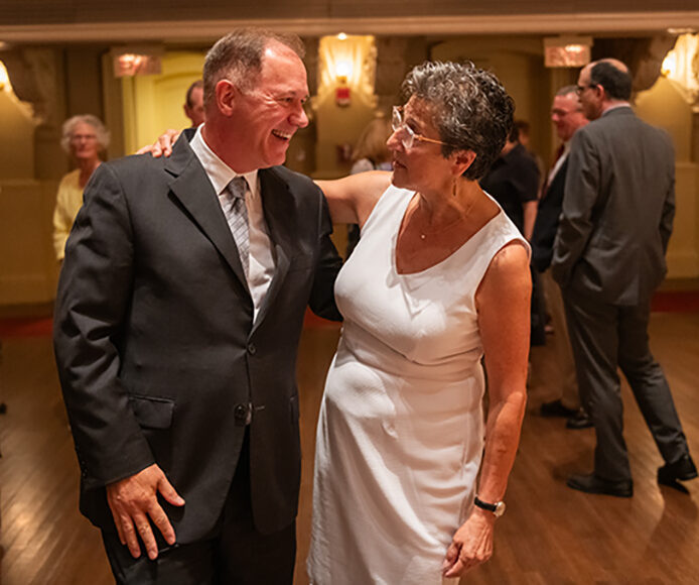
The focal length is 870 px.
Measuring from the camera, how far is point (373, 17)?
6965mm

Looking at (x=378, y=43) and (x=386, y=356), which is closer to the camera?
(x=386, y=356)

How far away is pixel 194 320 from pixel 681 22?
6.45 m

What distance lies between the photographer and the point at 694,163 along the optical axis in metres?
11.0

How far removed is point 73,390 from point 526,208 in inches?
189

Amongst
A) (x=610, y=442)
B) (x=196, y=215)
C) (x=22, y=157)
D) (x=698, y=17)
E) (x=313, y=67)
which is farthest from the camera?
(x=22, y=157)

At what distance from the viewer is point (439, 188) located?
1947 mm

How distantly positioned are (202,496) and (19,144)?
919 cm

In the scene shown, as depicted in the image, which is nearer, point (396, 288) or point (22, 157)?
point (396, 288)

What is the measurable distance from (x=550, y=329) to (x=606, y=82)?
4086 mm

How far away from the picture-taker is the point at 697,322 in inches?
318

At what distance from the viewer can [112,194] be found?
176cm

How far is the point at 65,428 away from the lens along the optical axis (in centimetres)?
522

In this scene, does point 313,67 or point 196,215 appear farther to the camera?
point 313,67

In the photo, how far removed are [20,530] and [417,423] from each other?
8.21ft

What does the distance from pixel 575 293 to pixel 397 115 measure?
2.38 meters

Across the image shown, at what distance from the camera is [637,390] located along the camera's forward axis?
4223 mm

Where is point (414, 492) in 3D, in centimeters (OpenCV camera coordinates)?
(15, 46, 202)

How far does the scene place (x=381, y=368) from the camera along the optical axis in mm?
2027

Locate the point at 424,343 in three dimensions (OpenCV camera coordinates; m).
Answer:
(0.17, 0.11, 1.93)

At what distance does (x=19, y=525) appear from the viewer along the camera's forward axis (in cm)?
383

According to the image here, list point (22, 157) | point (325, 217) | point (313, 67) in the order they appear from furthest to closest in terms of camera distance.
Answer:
point (22, 157)
point (313, 67)
point (325, 217)

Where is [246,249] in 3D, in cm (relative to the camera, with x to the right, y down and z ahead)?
(-23, -9, 191)
